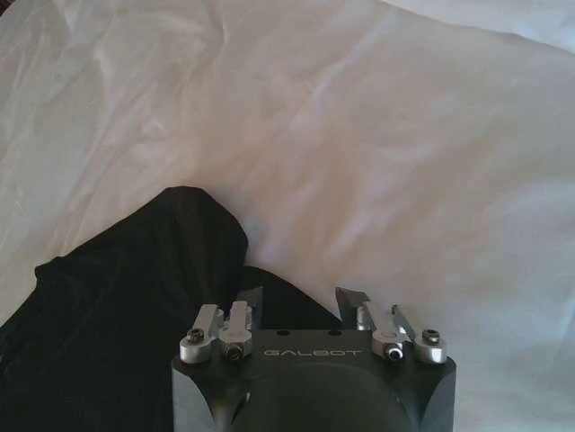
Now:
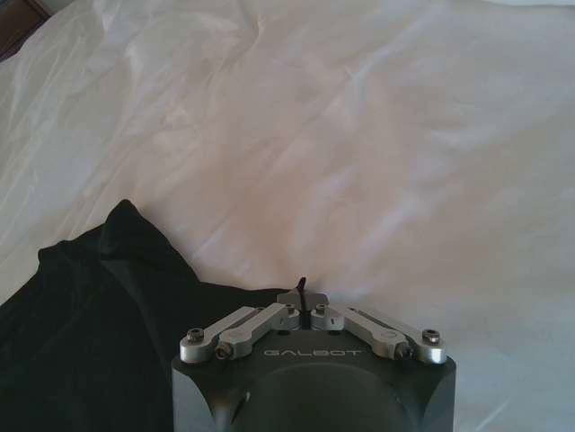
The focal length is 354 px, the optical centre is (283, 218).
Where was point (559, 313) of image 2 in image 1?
[479, 310]
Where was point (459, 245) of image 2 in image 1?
[405, 253]
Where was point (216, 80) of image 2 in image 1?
[186, 90]
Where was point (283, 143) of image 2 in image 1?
[254, 157]
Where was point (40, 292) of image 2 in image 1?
[42, 306]
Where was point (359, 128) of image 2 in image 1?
[321, 142]
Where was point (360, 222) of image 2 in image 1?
[324, 233]
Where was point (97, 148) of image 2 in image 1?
[77, 159]
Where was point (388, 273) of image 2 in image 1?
[348, 279]
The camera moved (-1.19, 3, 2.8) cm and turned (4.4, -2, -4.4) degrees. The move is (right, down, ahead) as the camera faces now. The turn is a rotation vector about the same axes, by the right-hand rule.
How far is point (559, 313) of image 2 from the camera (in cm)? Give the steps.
Match in image 1: (479, 310)
Lens distortion: small
Without the rotation = (479, 310) rotated by (-4.4, 2, 4.4) degrees = (492, 358)
Shift in x = 492 - 559 = -67 px
Pixels from centre = 492 - 283 = 209 px
Depth = (focal length × move right - pixels from centre × move ahead) / shift = (354 × (-1.19) - 209 × 2.8) / (-67) = (-421.26 - 585.2) / (-67) = -1006.46 / (-67) = 15.0 cm
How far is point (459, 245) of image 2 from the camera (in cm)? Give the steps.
Match in image 1: (405, 253)
Lens distortion: small
Without the rotation = (405, 253) rotated by (-4.4, 2, 4.4) degrees = (416, 291)
Shift in y = 291 - 245 = 46 px
Pixels from centre = 291 - 218 = 73 px
Depth = (focal length × move down - pixels from centre × move ahead) / shift = (354 × 3 - 73 × 2.8) / 46 = (1062 - 204.4) / 46 = 857.6 / 46 = 18.6 cm
